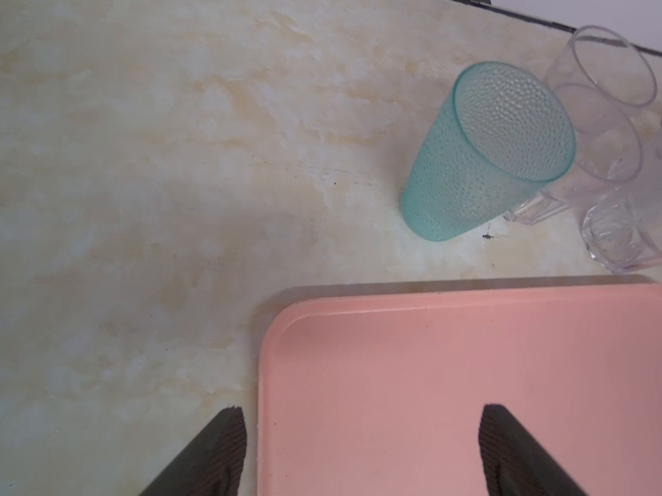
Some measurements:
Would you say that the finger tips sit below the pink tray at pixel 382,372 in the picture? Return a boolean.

true

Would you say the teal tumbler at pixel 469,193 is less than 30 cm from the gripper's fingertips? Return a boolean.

true

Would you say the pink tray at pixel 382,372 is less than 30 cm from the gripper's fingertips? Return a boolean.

true

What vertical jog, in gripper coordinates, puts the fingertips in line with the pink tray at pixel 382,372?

down 9.6 cm

